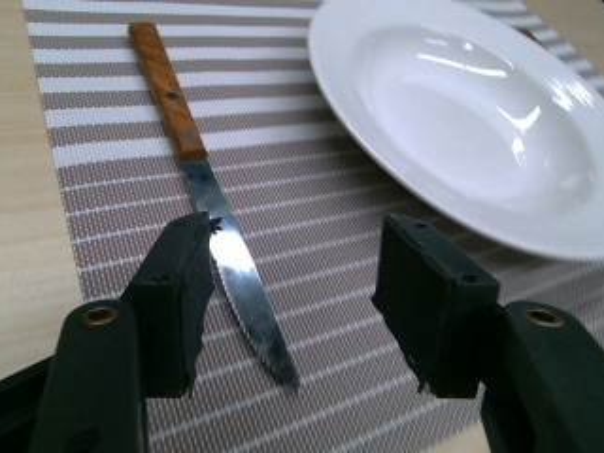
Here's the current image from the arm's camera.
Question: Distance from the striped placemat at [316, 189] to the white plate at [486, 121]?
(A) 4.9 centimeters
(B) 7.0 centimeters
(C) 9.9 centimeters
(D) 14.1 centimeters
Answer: D

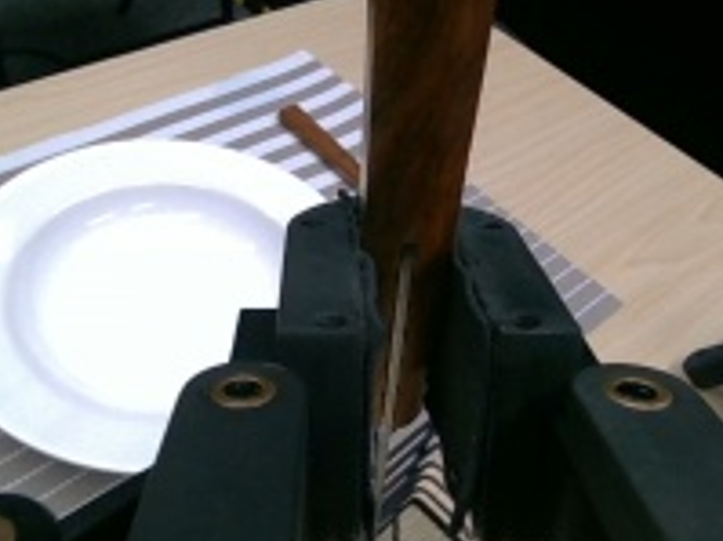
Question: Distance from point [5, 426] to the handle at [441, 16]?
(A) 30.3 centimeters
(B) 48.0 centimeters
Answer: A

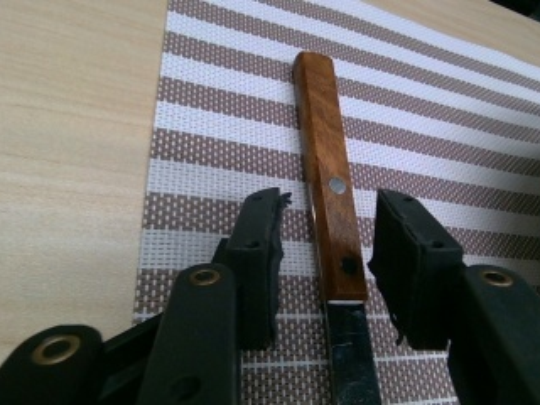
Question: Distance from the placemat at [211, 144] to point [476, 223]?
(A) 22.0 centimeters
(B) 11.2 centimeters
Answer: B

